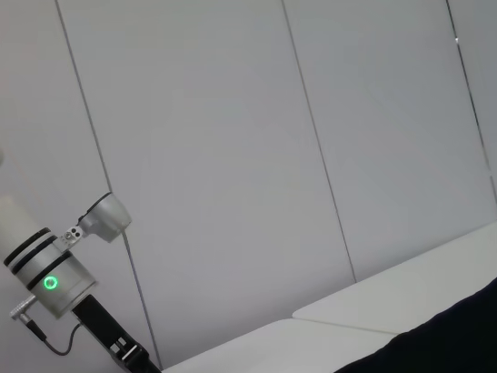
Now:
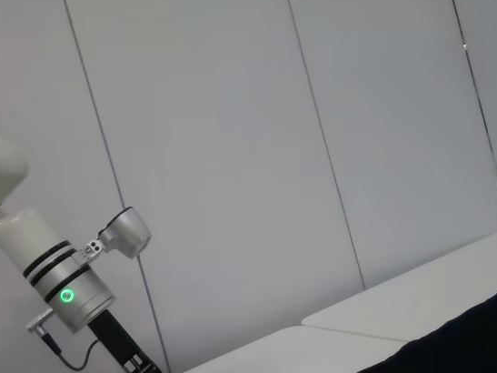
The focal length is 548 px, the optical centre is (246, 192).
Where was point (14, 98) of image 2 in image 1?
[2, 89]
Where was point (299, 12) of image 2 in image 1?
[291, 4]
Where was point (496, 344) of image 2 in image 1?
[485, 336]
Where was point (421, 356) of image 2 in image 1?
[410, 348]
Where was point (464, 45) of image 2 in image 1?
[456, 38]
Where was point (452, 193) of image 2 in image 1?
[443, 187]
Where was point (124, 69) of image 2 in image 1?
[115, 60]
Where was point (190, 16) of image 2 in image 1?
[181, 7]
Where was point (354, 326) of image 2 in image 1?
[345, 318]
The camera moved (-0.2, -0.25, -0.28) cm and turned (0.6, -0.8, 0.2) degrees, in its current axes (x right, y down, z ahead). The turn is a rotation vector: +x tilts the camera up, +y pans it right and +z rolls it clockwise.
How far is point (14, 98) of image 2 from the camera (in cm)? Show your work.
Same point in image 1: (2, 89)
Lens distortion: small
Without the rotation = (2, 89) rotated by (-0.6, 0.8, -0.2) degrees = (11, 96)
Shift in x = 11 − 14 = -3 px, too small to triangulate
Depth ≈ 81.2 cm
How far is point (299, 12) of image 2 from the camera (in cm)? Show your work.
Same point in image 1: (291, 4)
Lens distortion: small
Without the rotation = (291, 4) rotated by (-0.6, 0.8, -0.2) degrees = (298, 10)
Shift in y = 10 − 12 = -2 px, too small to triangulate
Depth ≈ 102.5 cm
